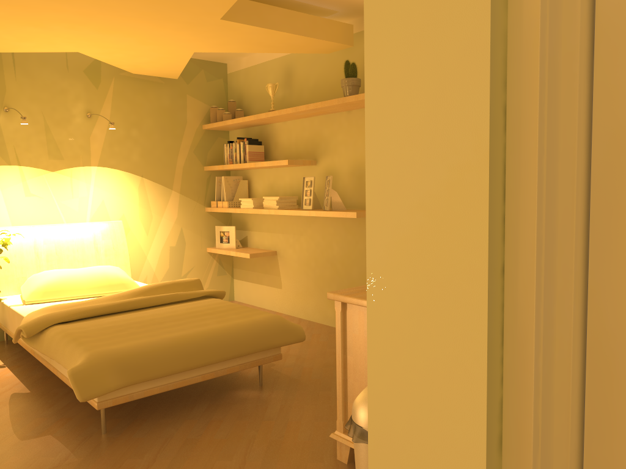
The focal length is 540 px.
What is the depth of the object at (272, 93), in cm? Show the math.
Edge pixels: (272, 83), (272, 111)
True size: about 23.8 cm
Size in pixels = 111 - 83 = 28 px
Distance = focal length * true size / size in pixels = 540 * 23.8 / 28 = 459.0 cm
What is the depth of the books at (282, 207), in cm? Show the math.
Edge pixels: (264, 208), (298, 207)
True size: about 29.1 cm
Size in pixels = sqrt((298 - 264)^2 + (208 - 207)^2) = 34 px
Distance = focal length * true size / size in pixels = 540 * 29.1 / 34 = 462.2 cm
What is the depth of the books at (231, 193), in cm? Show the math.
Edge pixels: (232, 176), (229, 206)
True size: about 29.4 cm
Size in pixels = sqrt((232 - 229)^2 + (206 - 176)^2) = 30 px
Distance = focal length * true size / size in pixels = 540 * 29.4 / 30 = 529.2 cm
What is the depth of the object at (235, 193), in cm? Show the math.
Edge pixels: (234, 179), (234, 207)
True size: about 26.5 cm
Size in pixels = 207 - 179 = 28 px
Distance = focal length * true size / size in pixels = 540 * 26.5 / 28 = 511.1 cm
